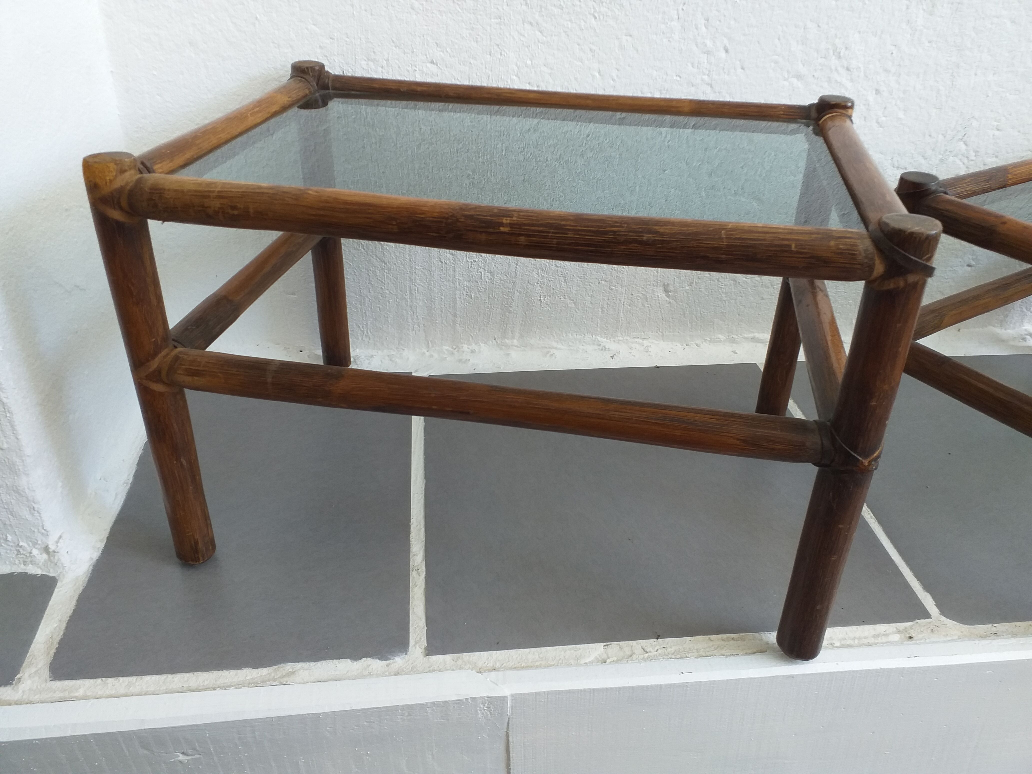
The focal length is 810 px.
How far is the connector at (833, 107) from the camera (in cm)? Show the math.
Edges: (813, 108), (854, 105)
Real size ≈ 4.1 cm
Size in the image = sqrt((854 - 813)^2 + (108 - 105)^2) = 41 px
Distance = focal length * real size / size in the image = 810 * 4.1 / 41 = 81.0 cm
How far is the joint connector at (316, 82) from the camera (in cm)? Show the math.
Edges: (311, 60), (311, 109)
Real size ≈ 5.5 cm
Size in the image = 109 - 60 = 49 px
Distance = focal length * real size / size in the image = 810 * 5.5 / 49 = 90.9 cm
